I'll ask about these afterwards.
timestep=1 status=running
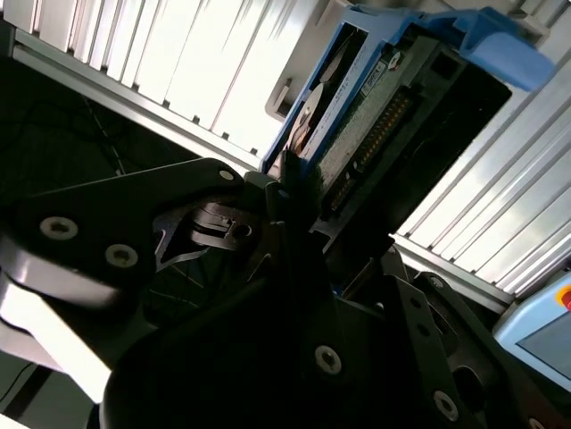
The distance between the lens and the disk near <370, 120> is 0.114 m.
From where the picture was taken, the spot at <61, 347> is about 0.068 m away.
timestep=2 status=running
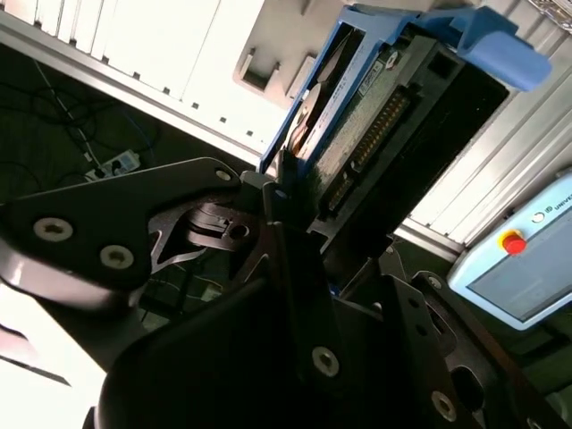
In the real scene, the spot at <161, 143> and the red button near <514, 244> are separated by 1.222 m, point to point.
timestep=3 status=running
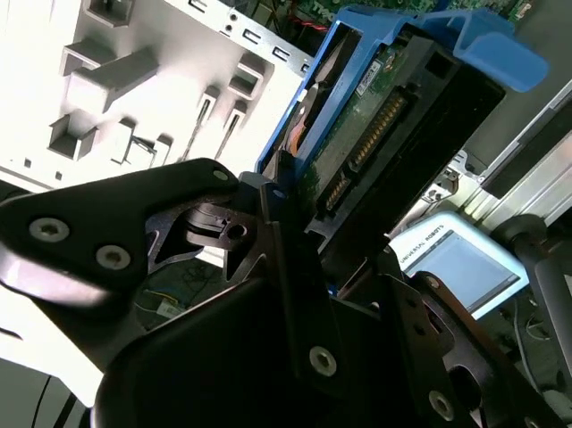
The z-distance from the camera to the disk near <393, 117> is 0.099 m.
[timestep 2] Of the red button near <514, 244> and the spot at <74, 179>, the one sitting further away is the spot at <74, 179>.
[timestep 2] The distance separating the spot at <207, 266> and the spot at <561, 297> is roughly 1.362 m.
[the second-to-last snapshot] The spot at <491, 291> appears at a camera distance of 0.601 m.
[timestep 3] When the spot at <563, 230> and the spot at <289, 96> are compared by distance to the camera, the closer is the spot at <289, 96>.
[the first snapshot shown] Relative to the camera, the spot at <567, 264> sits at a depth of 0.490 m.
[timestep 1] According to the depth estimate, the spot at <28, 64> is 0.411 m from the camera.
